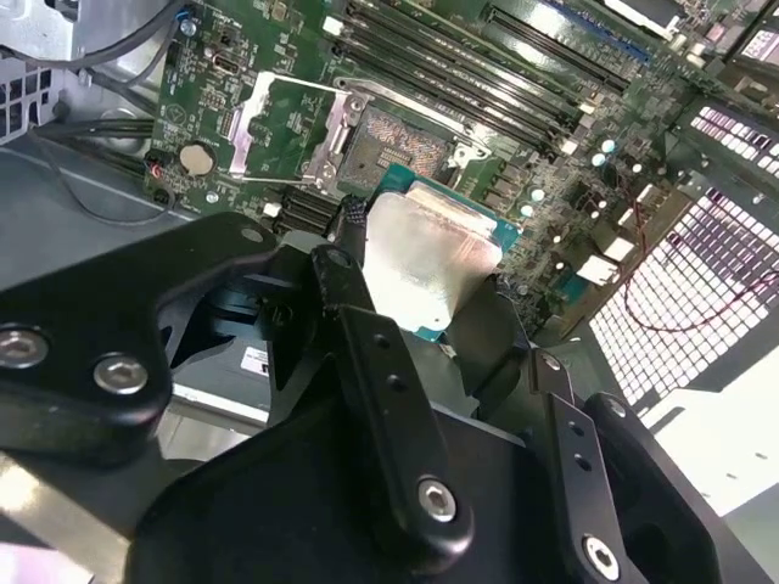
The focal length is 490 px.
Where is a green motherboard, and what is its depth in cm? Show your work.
Position in the image: (537, 106)
Edges: (193, 34), (663, 202)
Size in the image = sqrt((663 - 193)^2 + (202 - 34)^2) = 499 px
Physical size: about 29.6 cm
Distance = focal length * physical size / size in the image = 490 * 29.6 / 499 = 29.1 cm
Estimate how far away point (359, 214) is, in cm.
13.6
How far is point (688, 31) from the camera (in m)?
0.258
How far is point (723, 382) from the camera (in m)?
0.219
